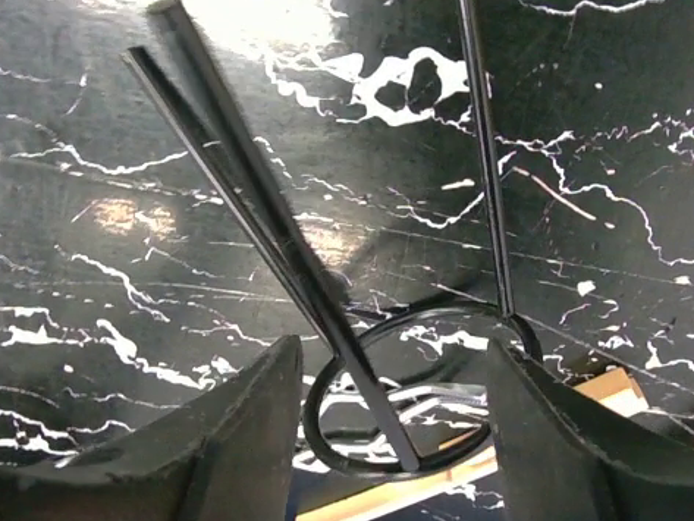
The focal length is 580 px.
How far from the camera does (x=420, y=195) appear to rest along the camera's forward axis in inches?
7.93

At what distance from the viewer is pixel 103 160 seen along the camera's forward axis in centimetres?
20.9

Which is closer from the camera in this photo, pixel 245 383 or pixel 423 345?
pixel 245 383

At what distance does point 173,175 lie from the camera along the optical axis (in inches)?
8.20

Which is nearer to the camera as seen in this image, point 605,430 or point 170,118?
point 605,430

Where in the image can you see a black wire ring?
[415, 385]

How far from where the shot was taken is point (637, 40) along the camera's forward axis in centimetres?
16.9

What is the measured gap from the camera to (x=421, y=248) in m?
0.211

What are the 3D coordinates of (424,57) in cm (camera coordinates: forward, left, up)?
(18.0, -2.5, 6.3)

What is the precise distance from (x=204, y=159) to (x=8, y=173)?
0.073 metres

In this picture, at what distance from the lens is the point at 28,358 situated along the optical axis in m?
0.257

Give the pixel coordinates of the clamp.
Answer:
(405, 449)

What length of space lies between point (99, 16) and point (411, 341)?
0.156m

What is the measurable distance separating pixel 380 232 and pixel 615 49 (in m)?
0.098

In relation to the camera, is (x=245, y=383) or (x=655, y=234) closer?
(x=245, y=383)

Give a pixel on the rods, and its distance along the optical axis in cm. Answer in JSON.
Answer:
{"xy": [278, 251], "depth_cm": 21.9}

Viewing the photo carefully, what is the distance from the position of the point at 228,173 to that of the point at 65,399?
14.0 centimetres

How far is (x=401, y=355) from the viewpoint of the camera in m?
0.236

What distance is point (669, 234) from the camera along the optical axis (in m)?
0.197

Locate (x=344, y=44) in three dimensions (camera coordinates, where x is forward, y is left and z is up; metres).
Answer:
(0.181, 0.001, 0.067)
